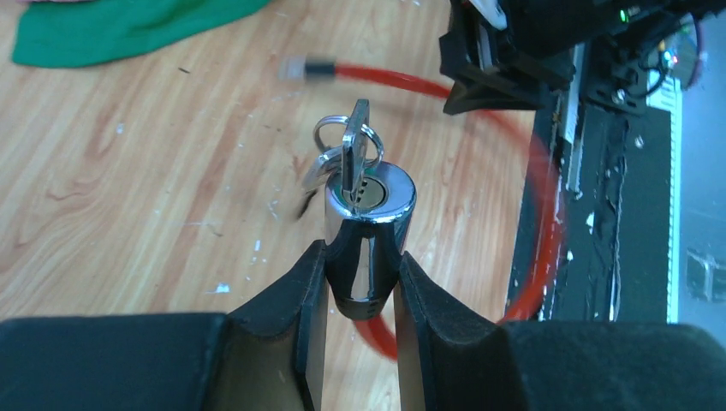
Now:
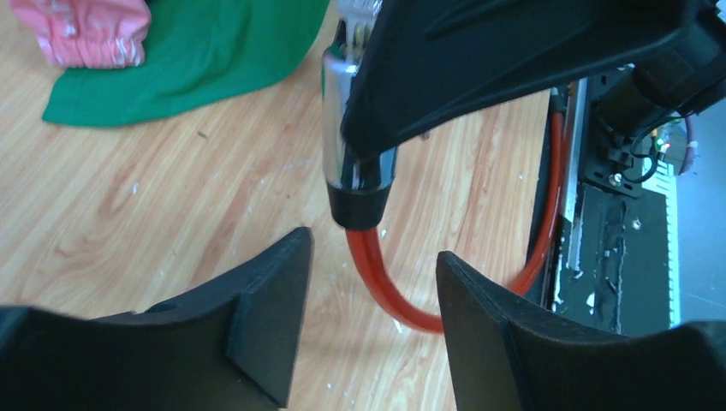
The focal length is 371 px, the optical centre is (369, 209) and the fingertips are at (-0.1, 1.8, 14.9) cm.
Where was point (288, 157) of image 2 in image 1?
[275, 90]
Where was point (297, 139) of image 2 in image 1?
[283, 70]
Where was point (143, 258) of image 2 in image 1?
[137, 198]
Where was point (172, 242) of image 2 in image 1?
[164, 181]
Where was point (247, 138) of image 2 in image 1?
[232, 71]
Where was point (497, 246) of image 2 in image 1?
[496, 173]
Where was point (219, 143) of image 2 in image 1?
[203, 78]
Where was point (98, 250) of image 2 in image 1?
[90, 192]
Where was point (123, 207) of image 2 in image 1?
[111, 148]
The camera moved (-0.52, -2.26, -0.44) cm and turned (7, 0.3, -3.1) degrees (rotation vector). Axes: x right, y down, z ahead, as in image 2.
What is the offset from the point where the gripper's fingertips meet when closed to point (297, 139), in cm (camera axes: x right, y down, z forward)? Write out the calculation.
In image 1: (283, 70)
Lens distortion: small
Without the rotation = (283, 70) rotated by (-7, -0.3, 3.1) degrees = (290, 115)
Disparity in y = 115 - 139 = -24 px
Pixels from centre = 115 - 209 = -94 px
Depth = (focal length × move down - pixels from centre × move ahead) / disparity = (371 × (-2.26) - (-94) × (-0.44)) / (-24) = (-838.46 - 41.36) / (-24) = -879.82 / (-24) = 36.7 cm
Right of the camera = (x - centre x) × depth / focal length = (297 - 369) × 36.7 / 371 = -7.1 cm
Down from the camera = (y - centre y) × depth / focal length = (139 - 209) × 36.7 / 371 = -6.9 cm
Offset = (right, down, depth) - fingertips = (-7.1, -6.9, 36.7) - (-0.1, 1.8, 14.9) = (-7.0, -8.7, 21.8) cm
If I closed now, would that point be between the fingertips? no
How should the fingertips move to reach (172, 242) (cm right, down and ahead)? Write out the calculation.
In image 1: (164, 181)
Lens distortion: small
Without the rotation = (164, 181) rotated by (-7, -0.3, 3.1) degrees = (163, 215)
Disparity in y = 215 - 242 = -27 px
Pixels from centre = 215 - 209 = 6 px
Depth = (focal length × move down - pixels from centre × move ahead) / disparity = (371 × (-2.26) - 6 × (-0.44)) / (-27) = (-838.46 - (-2.64)) / (-27) = -835.82 / (-27) = 31.0 cm
Right of the camera ≈ -16.7 cm
Down from the camera ≈ 2.8 cm
Offset = (right, down, depth) - fingertips = (-16.7, 2.8, 31.0) - (-0.1, 1.8, 14.9) = (-16.6, 1.0, 16.1) cm
If I closed now, would that point be between the fingertips? no
